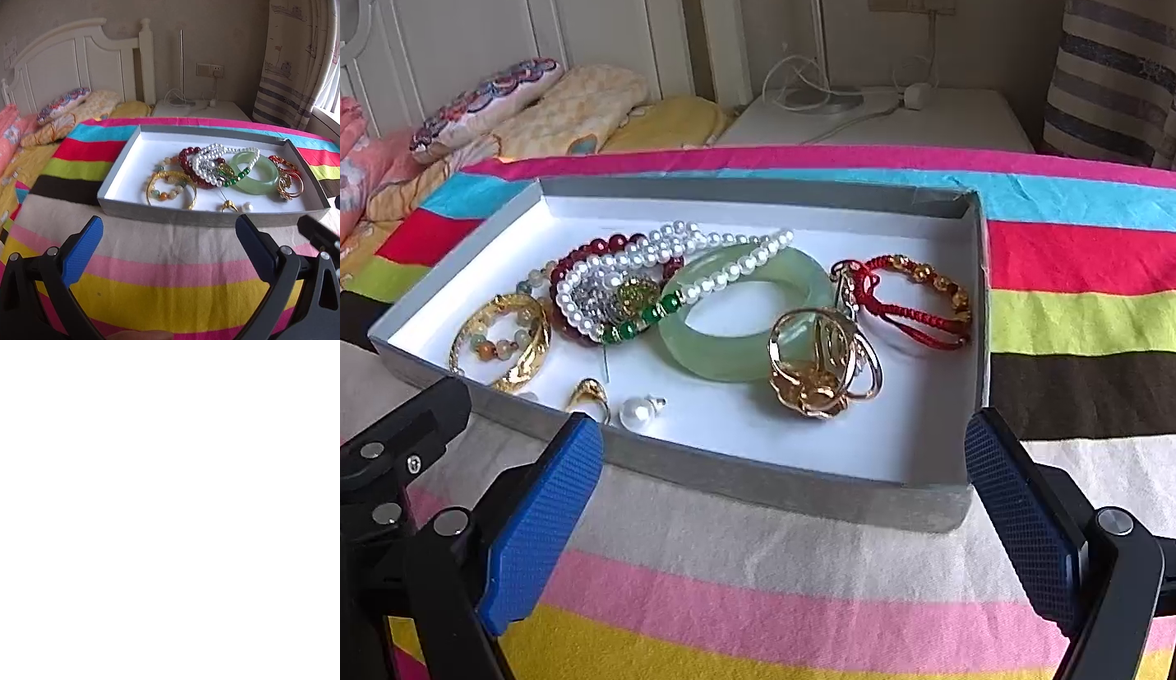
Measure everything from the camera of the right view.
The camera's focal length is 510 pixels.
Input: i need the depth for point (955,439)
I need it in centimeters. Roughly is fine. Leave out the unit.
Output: 17
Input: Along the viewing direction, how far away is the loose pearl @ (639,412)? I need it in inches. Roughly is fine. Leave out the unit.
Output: 8
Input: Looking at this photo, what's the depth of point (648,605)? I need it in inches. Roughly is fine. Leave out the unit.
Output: 6
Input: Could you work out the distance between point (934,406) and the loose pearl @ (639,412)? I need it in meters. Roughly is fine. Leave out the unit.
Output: 0.11
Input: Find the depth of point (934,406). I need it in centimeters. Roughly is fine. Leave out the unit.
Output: 18
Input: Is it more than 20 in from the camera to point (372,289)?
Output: no
